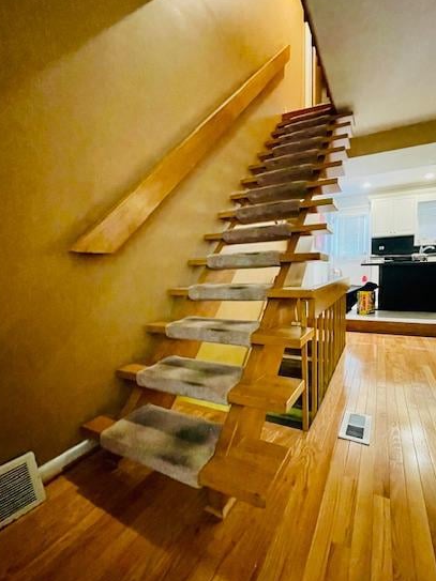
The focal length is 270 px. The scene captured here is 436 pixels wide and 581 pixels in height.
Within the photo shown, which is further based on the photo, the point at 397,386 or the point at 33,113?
the point at 397,386

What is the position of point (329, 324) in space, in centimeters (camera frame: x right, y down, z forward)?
(94, 29, 226)

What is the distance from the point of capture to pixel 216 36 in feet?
8.01

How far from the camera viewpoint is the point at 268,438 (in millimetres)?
1496

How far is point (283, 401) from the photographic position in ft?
3.14

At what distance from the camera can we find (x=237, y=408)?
3.58 feet

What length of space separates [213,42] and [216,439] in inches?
118

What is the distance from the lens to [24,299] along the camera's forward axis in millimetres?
1147

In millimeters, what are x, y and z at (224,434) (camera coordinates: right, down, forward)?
(28, 566, 1049)

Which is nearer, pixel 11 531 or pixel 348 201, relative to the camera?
pixel 11 531

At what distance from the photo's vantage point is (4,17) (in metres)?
1.11

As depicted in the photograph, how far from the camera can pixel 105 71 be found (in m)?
1.47

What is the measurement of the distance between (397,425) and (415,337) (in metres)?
2.56

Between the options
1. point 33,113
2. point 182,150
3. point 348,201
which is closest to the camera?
point 33,113

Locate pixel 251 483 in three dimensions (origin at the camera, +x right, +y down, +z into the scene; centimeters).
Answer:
(11, 62, 85)

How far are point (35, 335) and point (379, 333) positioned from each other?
4.11m

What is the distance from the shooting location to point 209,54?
2.34m

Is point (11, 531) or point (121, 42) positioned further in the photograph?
point (121, 42)

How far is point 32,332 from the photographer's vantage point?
1.17 metres

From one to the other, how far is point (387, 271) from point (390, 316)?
934 mm

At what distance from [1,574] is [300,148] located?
3.40 meters

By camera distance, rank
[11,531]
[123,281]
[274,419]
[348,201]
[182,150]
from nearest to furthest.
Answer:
[11,531]
[123,281]
[182,150]
[274,419]
[348,201]

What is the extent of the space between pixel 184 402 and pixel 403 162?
415 cm
